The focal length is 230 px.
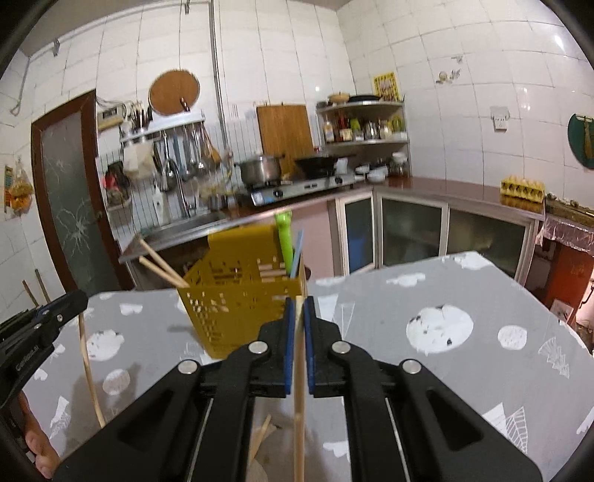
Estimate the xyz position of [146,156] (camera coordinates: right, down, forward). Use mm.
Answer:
(-918, -528, 1089)

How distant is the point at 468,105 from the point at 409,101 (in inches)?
21.29

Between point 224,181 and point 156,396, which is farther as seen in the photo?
point 224,181

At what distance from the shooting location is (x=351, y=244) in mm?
1487

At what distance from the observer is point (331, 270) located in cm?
154.4

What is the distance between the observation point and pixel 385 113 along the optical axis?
1640 mm

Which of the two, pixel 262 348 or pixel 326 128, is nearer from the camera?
pixel 262 348

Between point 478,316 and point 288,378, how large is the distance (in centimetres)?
36.0

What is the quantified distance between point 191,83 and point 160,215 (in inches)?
37.49

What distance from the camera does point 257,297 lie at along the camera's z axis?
243 mm

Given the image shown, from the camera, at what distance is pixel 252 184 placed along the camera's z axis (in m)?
1.293

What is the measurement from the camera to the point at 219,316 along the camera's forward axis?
0.258 m

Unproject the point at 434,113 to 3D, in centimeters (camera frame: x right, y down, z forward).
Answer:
(105.0, -99.7, 131.5)

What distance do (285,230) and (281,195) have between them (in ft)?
3.152

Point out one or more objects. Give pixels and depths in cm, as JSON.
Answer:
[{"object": "gold perforated utensil holder", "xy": [241, 293], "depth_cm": 24.2}]

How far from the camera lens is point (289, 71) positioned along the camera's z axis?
1.519 metres

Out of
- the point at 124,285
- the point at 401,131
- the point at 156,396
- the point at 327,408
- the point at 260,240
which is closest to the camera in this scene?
the point at 156,396

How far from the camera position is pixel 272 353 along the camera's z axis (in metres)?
0.078
